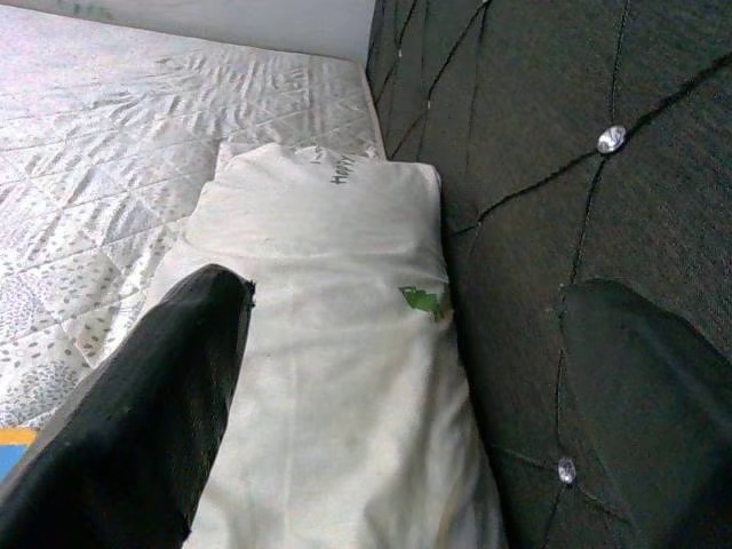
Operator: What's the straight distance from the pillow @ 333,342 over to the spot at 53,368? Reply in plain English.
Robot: The actual distance between the pillow @ 333,342 and the spot at 53,368 is close to 320 mm.
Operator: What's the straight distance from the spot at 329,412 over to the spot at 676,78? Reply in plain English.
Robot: The actual distance between the spot at 329,412 and the spot at 676,78 is close to 263 mm.
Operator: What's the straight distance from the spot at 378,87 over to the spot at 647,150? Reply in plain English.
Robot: The actual distance between the spot at 378,87 and the spot at 647,150 is close to 855 mm.
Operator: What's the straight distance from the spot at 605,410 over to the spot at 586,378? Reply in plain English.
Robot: The actual distance between the spot at 605,410 and the spot at 586,378 is close to 8 mm.
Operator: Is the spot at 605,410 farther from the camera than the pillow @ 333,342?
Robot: no
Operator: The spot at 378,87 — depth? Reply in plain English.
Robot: From the look of it, the spot at 378,87 is 1022 mm from the camera.
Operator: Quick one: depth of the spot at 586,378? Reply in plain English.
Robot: Relative to the camera, the spot at 586,378 sits at a depth of 93 mm.
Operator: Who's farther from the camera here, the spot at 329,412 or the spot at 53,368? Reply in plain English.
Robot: For the spot at 329,412 versus the spot at 53,368, the deeper object is the spot at 53,368.
